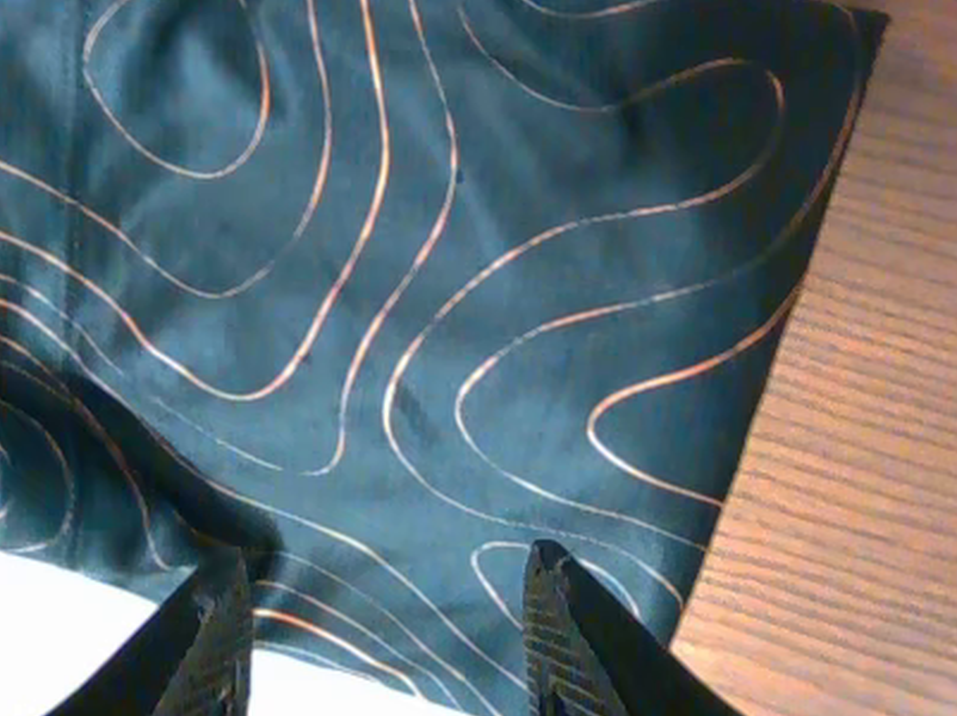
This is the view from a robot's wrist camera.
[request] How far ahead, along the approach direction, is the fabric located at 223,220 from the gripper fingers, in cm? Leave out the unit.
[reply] 9.6
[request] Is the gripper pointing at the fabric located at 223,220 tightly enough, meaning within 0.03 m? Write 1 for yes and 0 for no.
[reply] 0
